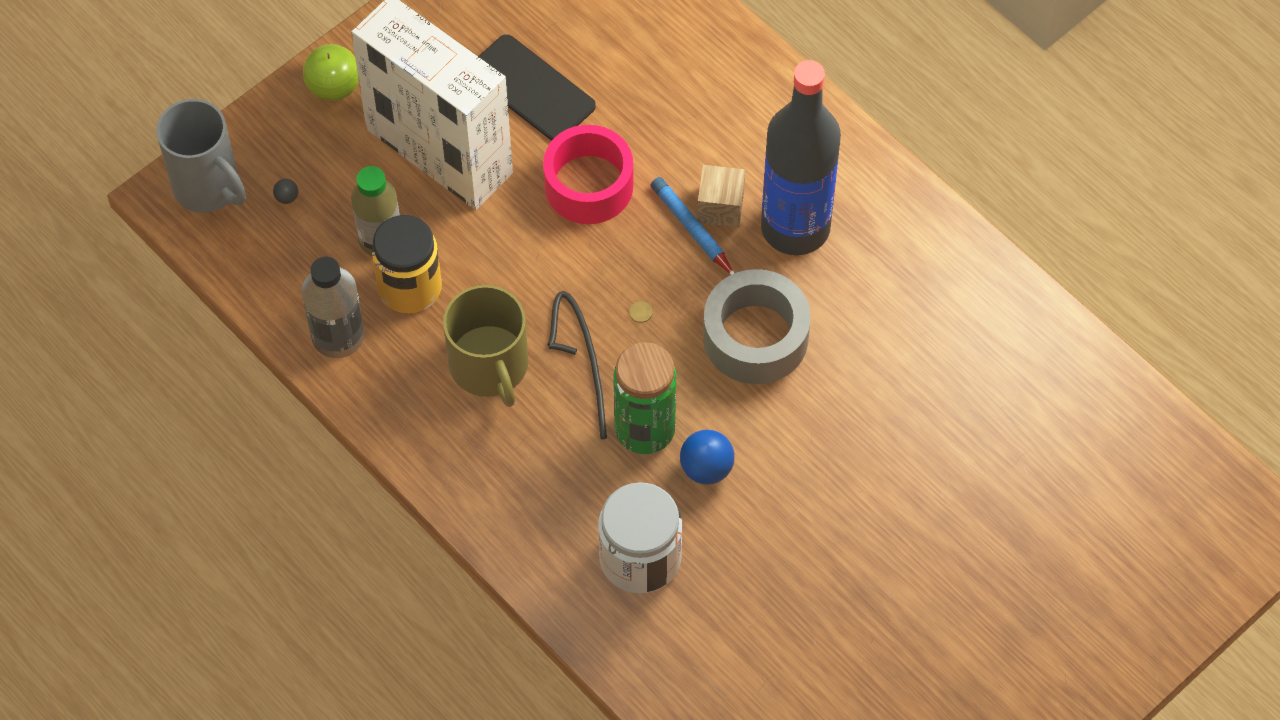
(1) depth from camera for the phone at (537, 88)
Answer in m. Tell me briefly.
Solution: Maybe 3.28 meters.
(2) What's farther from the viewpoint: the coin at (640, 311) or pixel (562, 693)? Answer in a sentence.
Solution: Pixel (562, 693) is deeper.
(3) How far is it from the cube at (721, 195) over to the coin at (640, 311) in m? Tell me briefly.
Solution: Best guess: 0.15 meters.
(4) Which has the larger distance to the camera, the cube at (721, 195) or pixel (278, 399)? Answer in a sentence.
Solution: Pixel (278, 399) is more distant.
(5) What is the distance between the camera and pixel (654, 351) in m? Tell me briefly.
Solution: Roughly 2.98 meters from the viewpoint.
